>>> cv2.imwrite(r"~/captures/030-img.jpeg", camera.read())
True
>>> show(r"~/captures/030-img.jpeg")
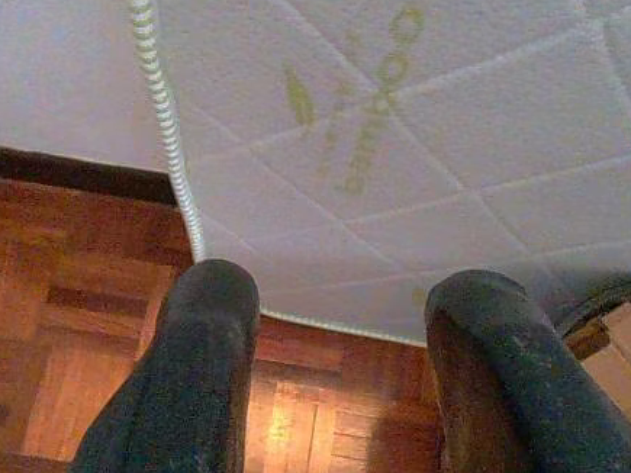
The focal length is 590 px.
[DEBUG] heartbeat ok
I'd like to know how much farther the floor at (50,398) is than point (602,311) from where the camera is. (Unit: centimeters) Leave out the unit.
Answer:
17.7
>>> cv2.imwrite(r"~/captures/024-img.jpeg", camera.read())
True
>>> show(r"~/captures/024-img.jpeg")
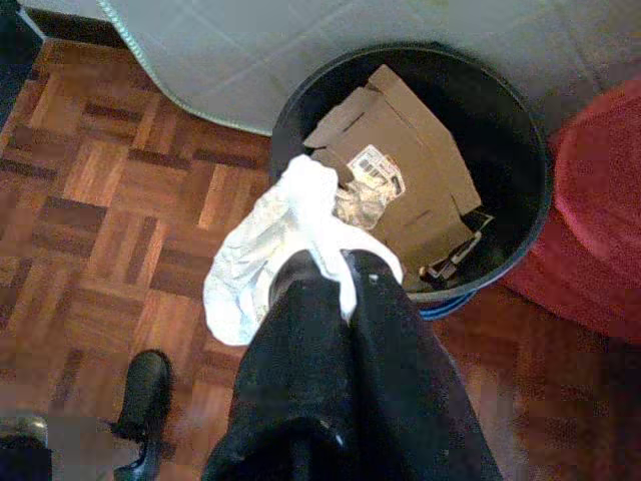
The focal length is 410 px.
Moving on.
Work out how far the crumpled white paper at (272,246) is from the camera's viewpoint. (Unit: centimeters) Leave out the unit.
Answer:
10.9
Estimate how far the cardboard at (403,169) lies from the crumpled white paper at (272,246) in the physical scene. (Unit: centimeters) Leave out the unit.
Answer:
43.4
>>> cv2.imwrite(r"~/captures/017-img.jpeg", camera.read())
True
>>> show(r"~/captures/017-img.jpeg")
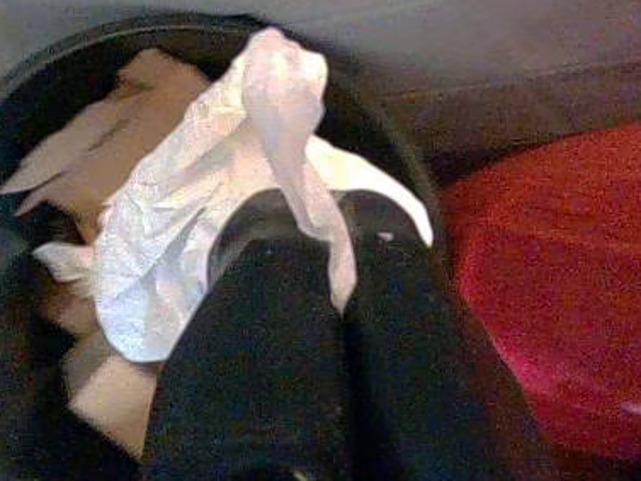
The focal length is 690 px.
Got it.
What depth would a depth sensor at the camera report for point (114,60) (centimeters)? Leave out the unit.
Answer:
39.1
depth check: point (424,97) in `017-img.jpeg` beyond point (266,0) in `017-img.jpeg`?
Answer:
Yes.
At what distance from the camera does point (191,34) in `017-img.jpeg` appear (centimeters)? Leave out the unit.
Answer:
36.9
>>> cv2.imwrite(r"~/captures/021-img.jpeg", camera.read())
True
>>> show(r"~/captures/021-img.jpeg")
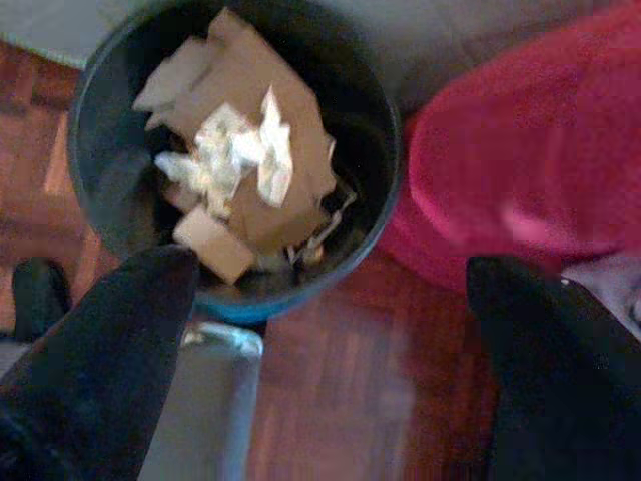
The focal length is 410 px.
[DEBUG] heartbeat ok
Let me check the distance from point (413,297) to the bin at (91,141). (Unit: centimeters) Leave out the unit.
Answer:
47.9
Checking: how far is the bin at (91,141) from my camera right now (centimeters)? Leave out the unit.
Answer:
35.6
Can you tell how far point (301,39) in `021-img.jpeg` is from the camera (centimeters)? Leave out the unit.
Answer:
39.0
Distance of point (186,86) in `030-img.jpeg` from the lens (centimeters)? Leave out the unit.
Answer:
31.4
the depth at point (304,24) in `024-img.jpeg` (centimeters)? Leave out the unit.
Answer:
43.9
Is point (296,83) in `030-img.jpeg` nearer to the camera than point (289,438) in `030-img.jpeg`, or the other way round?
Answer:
point (296,83) in `030-img.jpeg`
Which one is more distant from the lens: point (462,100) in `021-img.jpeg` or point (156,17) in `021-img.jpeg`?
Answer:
point (156,17) in `021-img.jpeg`
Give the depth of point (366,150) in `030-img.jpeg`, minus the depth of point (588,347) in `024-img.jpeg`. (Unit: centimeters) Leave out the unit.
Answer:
-27.9
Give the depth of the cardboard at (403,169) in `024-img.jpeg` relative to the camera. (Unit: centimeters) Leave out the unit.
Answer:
51.7
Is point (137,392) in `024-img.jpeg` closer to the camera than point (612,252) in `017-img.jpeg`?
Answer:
No.
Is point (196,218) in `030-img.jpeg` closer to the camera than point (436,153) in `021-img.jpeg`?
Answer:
No.
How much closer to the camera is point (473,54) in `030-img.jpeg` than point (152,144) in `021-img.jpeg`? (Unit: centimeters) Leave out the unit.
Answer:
19.0
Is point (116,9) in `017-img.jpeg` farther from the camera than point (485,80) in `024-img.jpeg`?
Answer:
No.
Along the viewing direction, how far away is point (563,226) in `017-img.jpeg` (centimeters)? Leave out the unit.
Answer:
30.6
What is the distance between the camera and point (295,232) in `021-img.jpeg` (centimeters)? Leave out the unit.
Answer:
44.9
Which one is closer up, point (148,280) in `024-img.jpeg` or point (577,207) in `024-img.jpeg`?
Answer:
point (577,207) in `024-img.jpeg`
